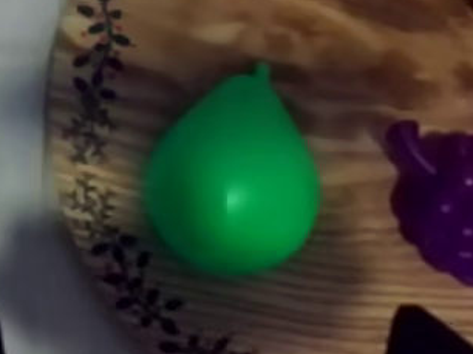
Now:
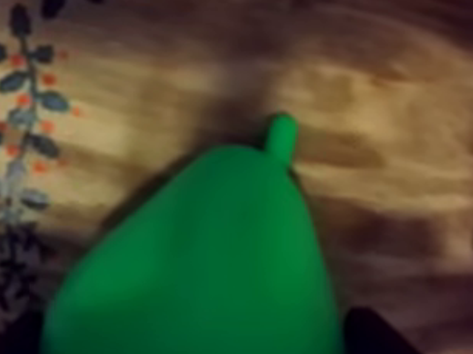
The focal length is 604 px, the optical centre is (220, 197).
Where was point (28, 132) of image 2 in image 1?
[105, 55]
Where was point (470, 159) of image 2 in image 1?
[364, 82]
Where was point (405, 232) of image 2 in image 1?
[327, 123]
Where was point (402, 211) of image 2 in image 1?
[324, 110]
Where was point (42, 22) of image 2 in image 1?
out of view
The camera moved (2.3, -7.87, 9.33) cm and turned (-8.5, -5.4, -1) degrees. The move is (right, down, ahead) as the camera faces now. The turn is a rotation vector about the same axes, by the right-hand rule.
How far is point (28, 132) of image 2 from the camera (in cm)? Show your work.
In image 1: (105, 55)
Lens distortion: too large to triangulate
Depth by eye ≈ 14.1 cm
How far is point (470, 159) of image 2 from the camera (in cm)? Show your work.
In image 1: (364, 82)
Lens distortion: too large to triangulate
Depth by eye ≈ 15.3 cm
